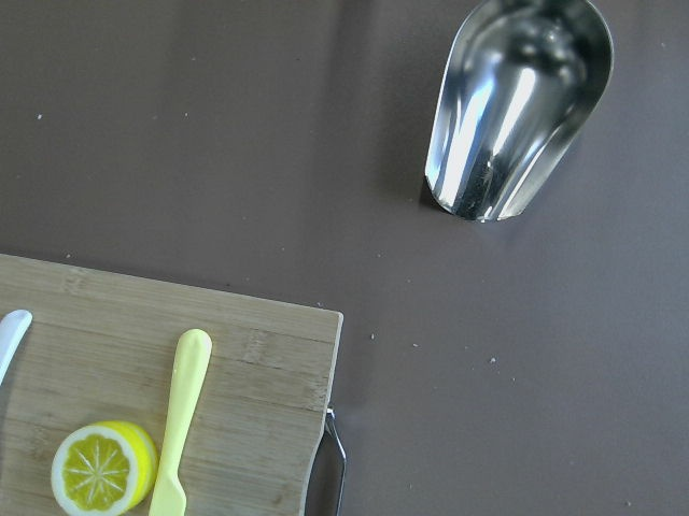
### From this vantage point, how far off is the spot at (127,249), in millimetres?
It's 359 mm away.

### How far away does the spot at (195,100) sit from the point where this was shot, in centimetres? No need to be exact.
About 36 cm from the camera.

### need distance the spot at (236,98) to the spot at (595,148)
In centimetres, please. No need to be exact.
Roughly 25 cm.

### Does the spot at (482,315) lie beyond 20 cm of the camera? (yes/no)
yes

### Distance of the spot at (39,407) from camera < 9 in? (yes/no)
no

